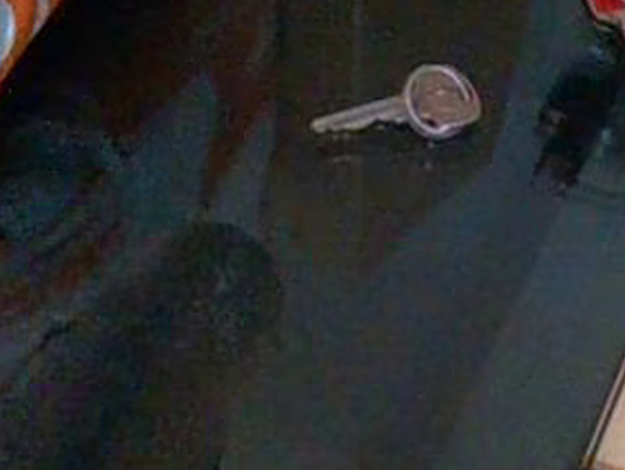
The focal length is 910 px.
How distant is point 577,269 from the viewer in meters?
0.265

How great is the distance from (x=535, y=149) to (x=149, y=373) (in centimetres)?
22.5

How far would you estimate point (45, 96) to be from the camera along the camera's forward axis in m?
0.295

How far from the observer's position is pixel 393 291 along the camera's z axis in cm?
26.2

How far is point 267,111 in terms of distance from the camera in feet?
0.958

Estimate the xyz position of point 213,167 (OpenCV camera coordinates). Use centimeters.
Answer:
(-2.9, -2.0, 28.3)

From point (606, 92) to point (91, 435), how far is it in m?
0.259

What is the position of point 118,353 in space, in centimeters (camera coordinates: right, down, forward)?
(-1.5, 0.9, 7.6)

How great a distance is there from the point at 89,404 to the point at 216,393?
0.021 metres

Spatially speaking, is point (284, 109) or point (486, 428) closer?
point (486, 428)

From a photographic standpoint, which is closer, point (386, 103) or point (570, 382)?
point (570, 382)

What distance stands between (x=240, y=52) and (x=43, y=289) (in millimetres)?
97

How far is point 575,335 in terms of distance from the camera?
0.256m

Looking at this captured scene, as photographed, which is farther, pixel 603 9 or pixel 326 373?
pixel 603 9

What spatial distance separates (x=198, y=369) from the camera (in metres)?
0.085

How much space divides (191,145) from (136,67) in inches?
1.37

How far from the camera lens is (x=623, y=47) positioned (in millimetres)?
303

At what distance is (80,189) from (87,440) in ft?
0.716

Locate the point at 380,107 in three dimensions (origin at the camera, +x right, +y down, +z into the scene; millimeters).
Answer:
(22, -41, 289)

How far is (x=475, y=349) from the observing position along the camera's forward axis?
0.832 feet

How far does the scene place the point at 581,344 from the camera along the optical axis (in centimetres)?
25.5
